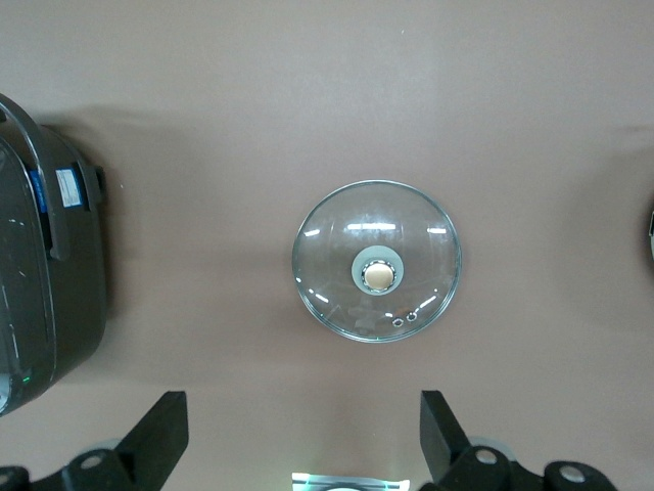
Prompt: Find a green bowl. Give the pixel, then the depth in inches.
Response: I don't see the green bowl anywhere in the frame.

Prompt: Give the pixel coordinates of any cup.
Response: I can't spot any cup.

Prompt: Judge whether the cooker lies more than 10 inches away from the camera. True or false?
Response: true

Prompt: Are the camera and point (463, 307) less than 10 inches apart? True or false?
Response: false

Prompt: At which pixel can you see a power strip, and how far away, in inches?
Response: I can't find the power strip in this picture.

